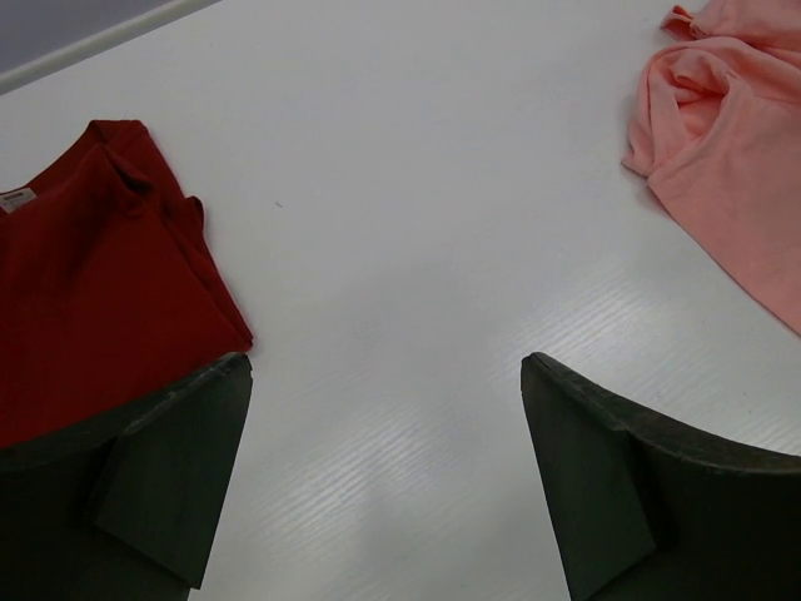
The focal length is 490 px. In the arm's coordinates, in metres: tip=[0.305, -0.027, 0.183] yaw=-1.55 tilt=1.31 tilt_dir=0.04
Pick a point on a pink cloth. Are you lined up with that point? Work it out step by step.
Pink cloth: at (716, 122)
Spot straight below the gripper: (418, 444)
Offset right in the image: about 0.217 m
Offset up in the image: about 0.211 m
Image right, in the arm's axes = (cos(yaw), sin(yaw)) = (cos(-1.55), sin(-1.55)) = (0.021, -1.000)
Image up, in the arm's axes = (-sin(yaw), cos(yaw)) = (1.000, 0.021)
Move = offset right * image right + offset up * image up = 0.217 * (0.021, -1.000) + 0.211 * (1.000, 0.021) = (0.216, -0.213) m
New position = tip + move = (0.305, -0.027) + (0.216, -0.213) = (0.521, -0.240) m
Length of the move = sqrt(0.216^2 + (-0.213)^2) = 0.303 m
Lined up (within 0.02 m)? 0.303 >= 0.02, so no
